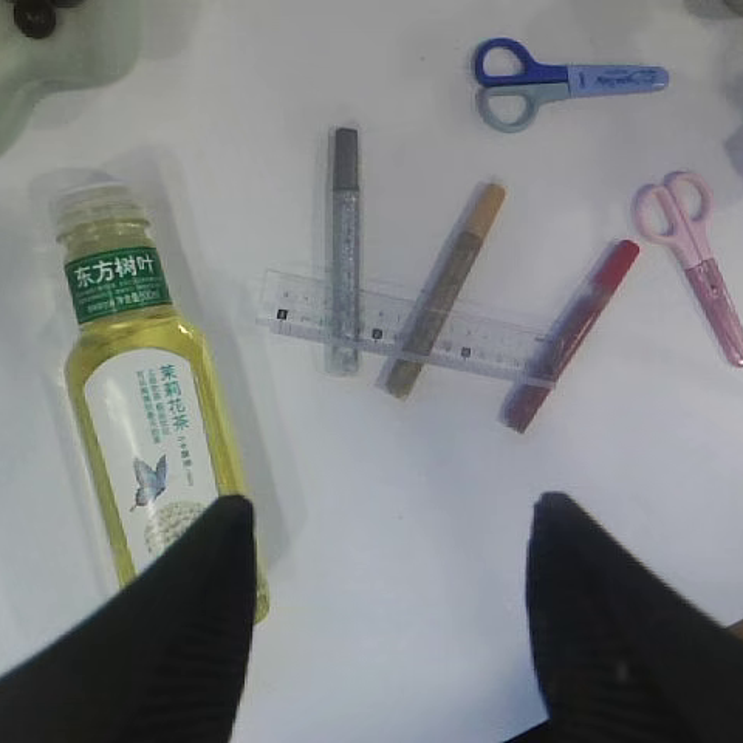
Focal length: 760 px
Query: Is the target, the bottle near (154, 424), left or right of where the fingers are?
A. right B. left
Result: B
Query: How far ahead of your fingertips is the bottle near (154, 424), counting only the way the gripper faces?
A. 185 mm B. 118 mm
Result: A
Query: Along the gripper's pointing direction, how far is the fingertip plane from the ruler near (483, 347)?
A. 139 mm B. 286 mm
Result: B
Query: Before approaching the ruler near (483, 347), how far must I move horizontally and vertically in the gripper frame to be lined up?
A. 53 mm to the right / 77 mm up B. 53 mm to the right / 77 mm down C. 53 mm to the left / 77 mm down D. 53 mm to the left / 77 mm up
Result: B
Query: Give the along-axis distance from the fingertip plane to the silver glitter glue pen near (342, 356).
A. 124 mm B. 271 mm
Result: B
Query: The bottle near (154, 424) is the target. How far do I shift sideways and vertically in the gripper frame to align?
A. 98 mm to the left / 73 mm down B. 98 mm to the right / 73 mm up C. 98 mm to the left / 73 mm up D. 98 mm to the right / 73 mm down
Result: A
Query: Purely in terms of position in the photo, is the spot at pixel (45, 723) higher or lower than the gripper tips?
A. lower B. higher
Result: A
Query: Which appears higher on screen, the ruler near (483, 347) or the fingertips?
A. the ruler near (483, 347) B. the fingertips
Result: A
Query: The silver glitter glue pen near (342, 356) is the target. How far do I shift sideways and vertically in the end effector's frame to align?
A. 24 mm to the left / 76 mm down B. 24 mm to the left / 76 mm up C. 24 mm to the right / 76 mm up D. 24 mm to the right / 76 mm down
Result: A
